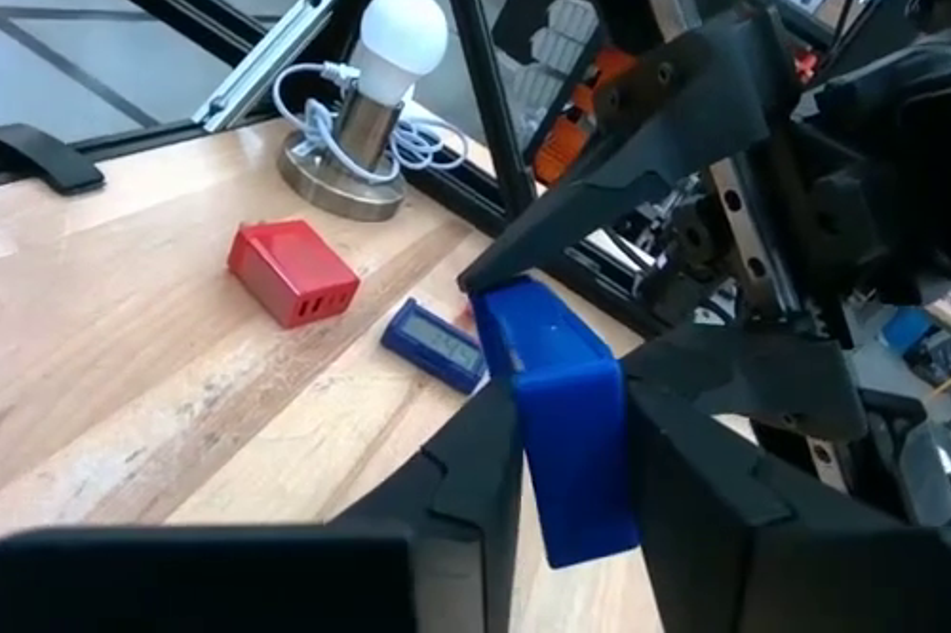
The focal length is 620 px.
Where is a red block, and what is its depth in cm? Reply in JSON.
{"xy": [301, 280], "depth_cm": 32.1}
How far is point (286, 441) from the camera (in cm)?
27.2
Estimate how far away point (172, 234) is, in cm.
33.6
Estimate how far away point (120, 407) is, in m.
0.245
